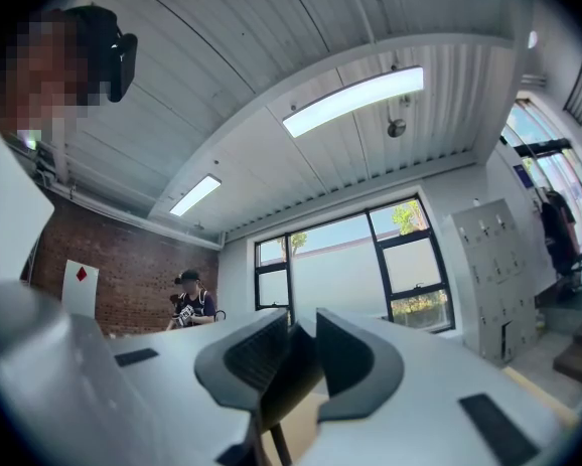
Please verify whether the lens is less than 3 metres from the spot at pixel [351, 125]. yes
What's the spatial distance between the spot at pixel [303, 198] and the spot at pixel [351, 125]? 1.46 metres
The spot at pixel [296, 302]: more than 1 metre from the lens or not? yes
How far away from the viewer does the spot at pixel [271, 229] sit? 3.10 metres
From where this photo was taken, how far away is the spot at pixel [303, 198]? 2.64 metres
How far is the spot at pixel [264, 214] beyond the spot at pixel [307, 293] as seen from the camera? 0.49 metres
Give the depth of the spot at pixel [345, 259] relative to the camera. 2.41 metres
